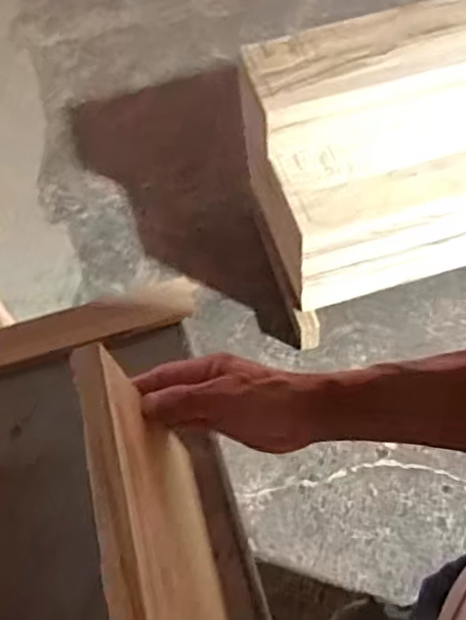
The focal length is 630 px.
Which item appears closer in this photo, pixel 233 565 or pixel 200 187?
pixel 233 565

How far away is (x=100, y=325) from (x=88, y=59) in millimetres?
1607

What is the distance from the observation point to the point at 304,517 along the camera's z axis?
4.266 feet

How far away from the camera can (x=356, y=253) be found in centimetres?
128.7

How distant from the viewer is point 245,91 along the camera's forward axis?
130.3 cm

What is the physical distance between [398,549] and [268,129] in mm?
879

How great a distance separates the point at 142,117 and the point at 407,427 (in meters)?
1.548

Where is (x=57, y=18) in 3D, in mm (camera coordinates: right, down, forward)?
(-528, -881, 2005)

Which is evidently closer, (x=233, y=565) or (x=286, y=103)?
(x=233, y=565)

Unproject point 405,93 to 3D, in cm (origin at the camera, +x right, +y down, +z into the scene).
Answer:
(33.8, -42.0, 123.8)

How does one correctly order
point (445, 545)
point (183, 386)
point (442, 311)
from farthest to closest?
point (442, 311) → point (445, 545) → point (183, 386)

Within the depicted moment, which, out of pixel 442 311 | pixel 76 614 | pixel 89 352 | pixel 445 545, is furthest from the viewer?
pixel 442 311

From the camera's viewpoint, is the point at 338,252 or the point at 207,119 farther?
the point at 207,119

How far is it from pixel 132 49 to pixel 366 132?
1.029 metres

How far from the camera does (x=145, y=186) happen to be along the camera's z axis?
1766 millimetres

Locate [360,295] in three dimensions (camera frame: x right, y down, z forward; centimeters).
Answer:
(29.3, -3.0, 142.8)

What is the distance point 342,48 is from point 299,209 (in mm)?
318

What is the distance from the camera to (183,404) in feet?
1.384

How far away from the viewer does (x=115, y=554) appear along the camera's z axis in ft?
1.026

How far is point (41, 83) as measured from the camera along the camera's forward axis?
1953 millimetres

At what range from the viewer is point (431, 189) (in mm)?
1218

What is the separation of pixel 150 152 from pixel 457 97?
0.845 metres

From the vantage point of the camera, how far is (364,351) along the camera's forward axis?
1.465 metres
